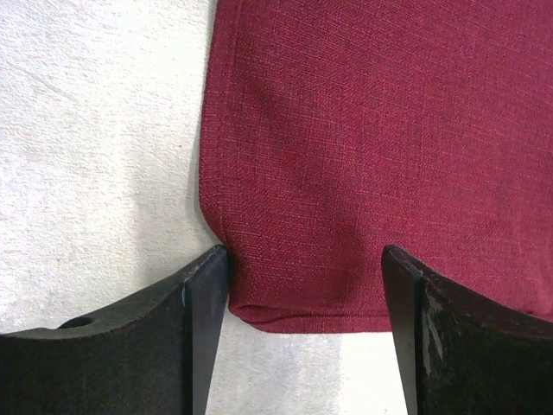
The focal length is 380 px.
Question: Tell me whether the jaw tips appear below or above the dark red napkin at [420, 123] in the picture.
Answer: below

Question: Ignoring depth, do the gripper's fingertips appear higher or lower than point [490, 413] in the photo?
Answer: higher

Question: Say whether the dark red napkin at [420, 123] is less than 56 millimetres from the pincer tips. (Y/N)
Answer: N

